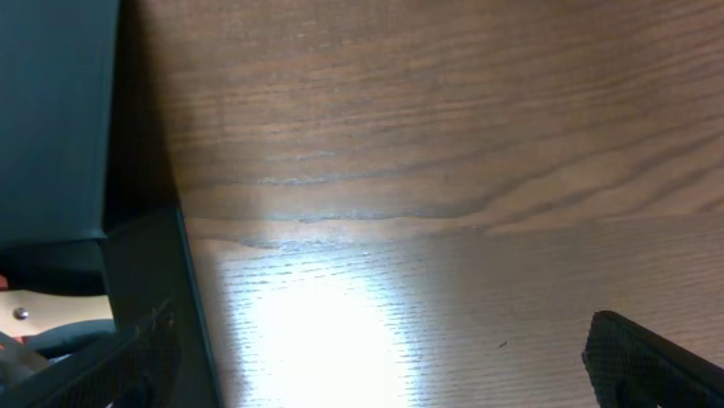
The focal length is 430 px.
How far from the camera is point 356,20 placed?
265 mm

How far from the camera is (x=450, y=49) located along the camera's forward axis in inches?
10.45

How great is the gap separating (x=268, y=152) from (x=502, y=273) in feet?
0.593

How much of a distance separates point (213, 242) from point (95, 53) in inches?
5.34

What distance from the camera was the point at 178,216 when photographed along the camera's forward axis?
29.8 cm

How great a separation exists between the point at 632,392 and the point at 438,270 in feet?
0.723

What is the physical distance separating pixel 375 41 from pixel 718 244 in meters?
0.271

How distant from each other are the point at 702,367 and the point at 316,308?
26.2 cm

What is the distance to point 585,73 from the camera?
26.3 centimetres

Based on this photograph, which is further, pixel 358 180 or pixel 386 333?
pixel 386 333

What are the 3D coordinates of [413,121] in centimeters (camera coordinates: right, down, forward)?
(3.4, -5.4, 27.7)

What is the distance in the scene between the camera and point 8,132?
0.240 metres

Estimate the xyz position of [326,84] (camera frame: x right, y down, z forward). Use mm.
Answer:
(-23, -77, 275)

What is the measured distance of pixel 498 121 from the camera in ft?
0.897

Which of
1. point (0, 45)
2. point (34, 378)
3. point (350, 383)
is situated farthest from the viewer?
point (350, 383)

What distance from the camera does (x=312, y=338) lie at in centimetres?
31.5

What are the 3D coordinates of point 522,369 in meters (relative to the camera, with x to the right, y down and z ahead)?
(0.118, 0.121, 0.311)

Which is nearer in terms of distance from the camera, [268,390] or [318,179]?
[318,179]

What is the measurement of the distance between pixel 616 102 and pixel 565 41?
0.052m

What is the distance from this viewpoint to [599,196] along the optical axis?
28.0 cm

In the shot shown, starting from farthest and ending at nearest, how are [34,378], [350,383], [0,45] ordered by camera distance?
1. [350,383]
2. [0,45]
3. [34,378]

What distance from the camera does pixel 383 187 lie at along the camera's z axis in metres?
0.287

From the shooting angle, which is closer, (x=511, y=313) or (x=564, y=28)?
(x=564, y=28)
